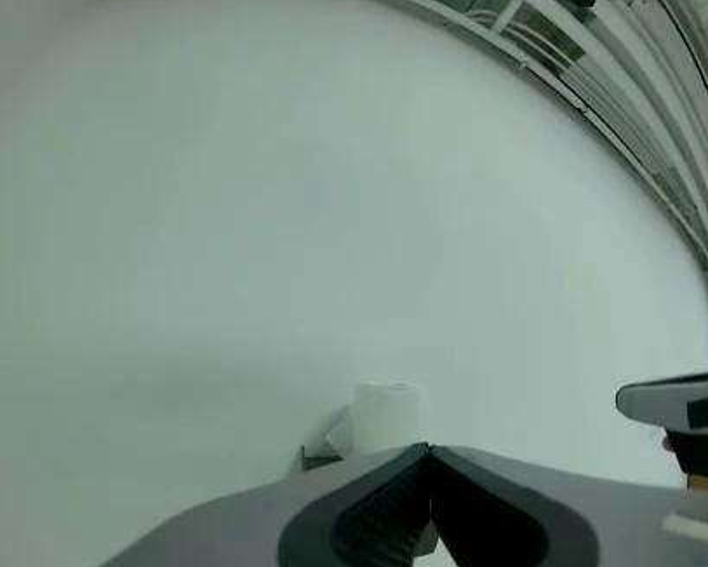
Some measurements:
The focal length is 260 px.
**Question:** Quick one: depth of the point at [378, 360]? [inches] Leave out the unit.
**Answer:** 14.8

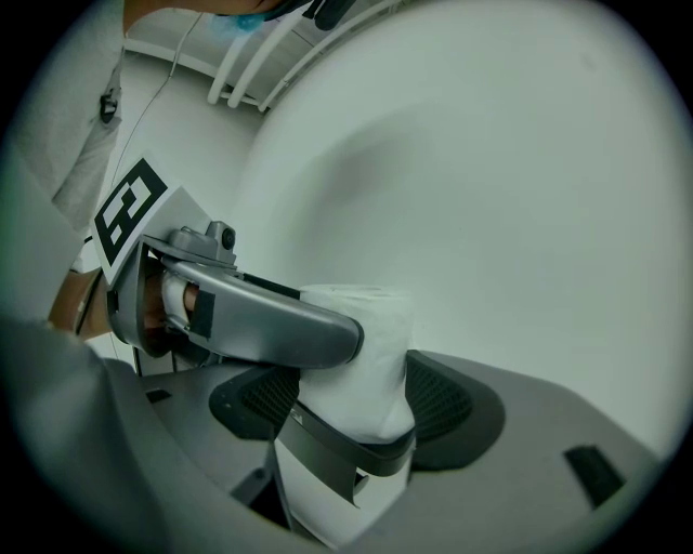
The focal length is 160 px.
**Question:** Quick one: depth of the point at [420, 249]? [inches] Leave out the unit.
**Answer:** 6.0

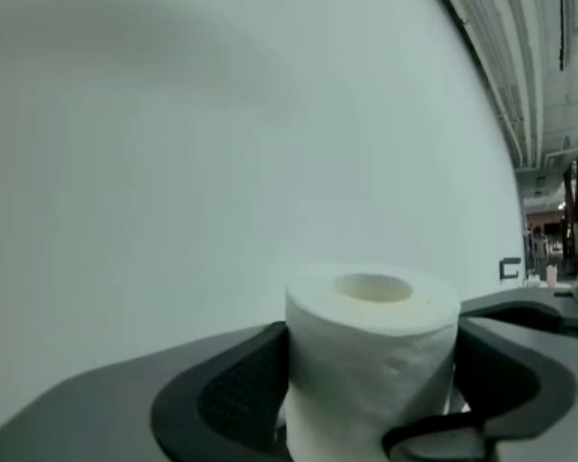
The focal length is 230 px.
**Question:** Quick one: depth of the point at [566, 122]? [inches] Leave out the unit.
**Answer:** 60.5

